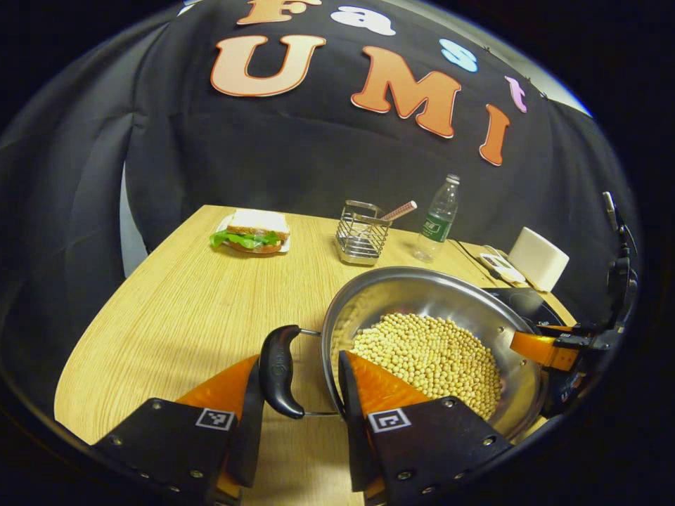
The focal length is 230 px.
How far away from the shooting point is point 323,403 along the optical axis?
6.23 inches

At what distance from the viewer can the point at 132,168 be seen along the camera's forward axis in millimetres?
401

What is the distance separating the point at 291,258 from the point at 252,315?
0.532 ft

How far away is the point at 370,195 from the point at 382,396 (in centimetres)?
68.7

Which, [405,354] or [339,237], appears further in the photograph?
[339,237]

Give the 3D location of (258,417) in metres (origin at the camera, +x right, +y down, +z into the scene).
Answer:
(-0.031, 0.084, 0.070)

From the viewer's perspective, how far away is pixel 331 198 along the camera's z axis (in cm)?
69.3

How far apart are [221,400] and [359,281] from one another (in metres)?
0.172

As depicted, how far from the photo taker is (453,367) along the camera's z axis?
0.203m

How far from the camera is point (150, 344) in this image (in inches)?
5.72

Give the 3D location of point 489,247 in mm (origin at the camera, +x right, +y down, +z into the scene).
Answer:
(625, -27, 767)

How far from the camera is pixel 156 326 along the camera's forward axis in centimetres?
16.8

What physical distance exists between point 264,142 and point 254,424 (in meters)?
0.675

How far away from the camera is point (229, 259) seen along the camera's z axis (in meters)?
0.330

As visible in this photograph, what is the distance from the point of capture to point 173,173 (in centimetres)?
51.5

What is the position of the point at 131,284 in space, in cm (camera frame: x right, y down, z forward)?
(-26.6, 4.6, 19.8)

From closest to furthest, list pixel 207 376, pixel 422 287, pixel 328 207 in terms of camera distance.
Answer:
1. pixel 207 376
2. pixel 422 287
3. pixel 328 207

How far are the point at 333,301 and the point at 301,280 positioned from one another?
0.161 meters

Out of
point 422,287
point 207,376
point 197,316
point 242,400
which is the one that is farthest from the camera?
point 422,287

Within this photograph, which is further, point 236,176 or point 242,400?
point 236,176

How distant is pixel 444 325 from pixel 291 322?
0.667 feet

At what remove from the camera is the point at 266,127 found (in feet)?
1.698

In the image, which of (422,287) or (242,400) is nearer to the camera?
(242,400)
